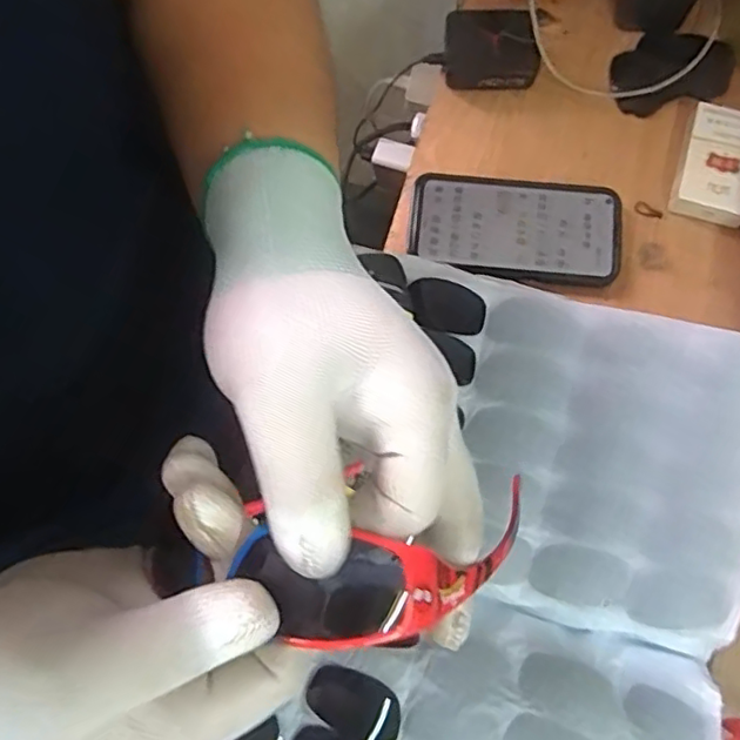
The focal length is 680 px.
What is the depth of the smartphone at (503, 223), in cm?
54.7
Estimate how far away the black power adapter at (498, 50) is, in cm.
57.3
